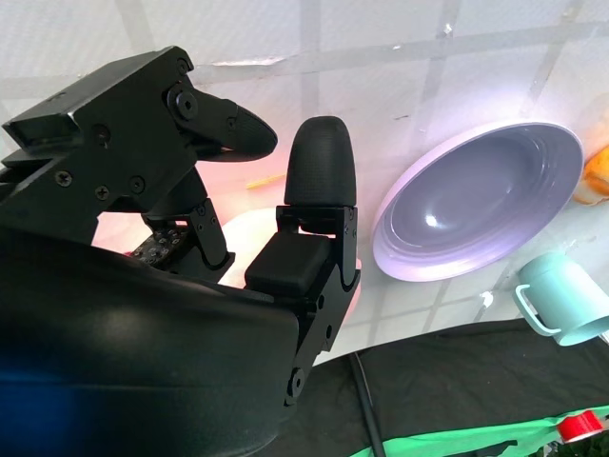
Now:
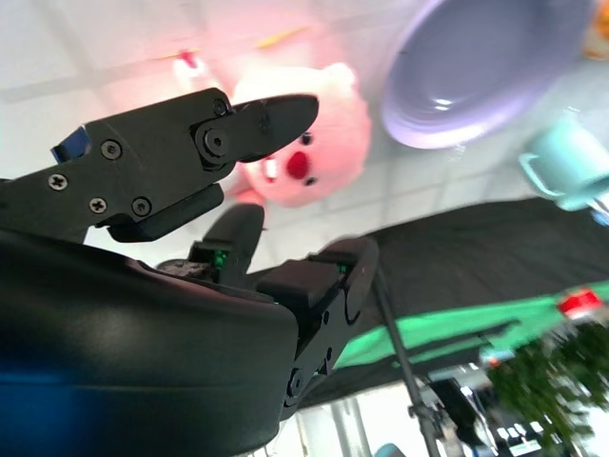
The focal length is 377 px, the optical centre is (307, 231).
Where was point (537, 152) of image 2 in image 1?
[531, 283]
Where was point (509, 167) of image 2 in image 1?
[502, 291]
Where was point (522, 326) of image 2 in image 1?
[519, 445]
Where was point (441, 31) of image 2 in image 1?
[433, 178]
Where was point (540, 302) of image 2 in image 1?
[538, 423]
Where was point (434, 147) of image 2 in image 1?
[422, 279]
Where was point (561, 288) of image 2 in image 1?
[562, 410]
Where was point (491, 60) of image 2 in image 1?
[483, 202]
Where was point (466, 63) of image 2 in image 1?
[458, 204]
